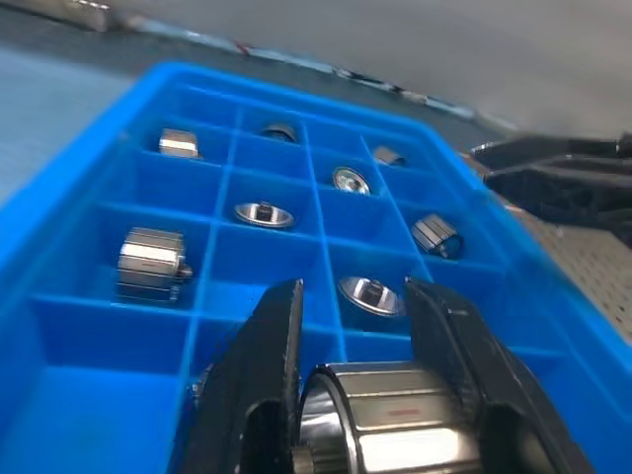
Q1. What distance separates the point at (394, 86) from the metal roller at (394, 425)? A rough figure will do.
A1. I get 68cm.

Q2. Which is the far one, the point at (76, 197) or the point at (399, 76)?
A2. I think the point at (399, 76).

Q3. Find the distance between the point at (79, 381) and the camera. A rough figure will do.
A3. Close to 13cm.

